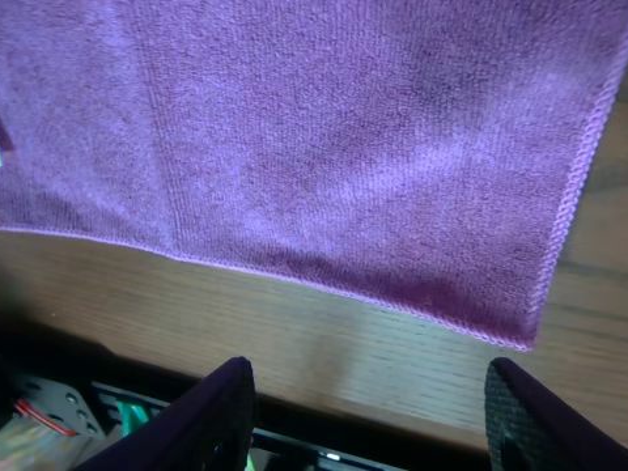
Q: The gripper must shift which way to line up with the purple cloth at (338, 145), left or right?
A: The answer is left.
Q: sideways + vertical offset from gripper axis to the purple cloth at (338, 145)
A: You'd move 0.011 meters left and 0.034 meters up.
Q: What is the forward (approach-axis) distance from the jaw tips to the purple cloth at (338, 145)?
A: Around 0.088 meters forward.
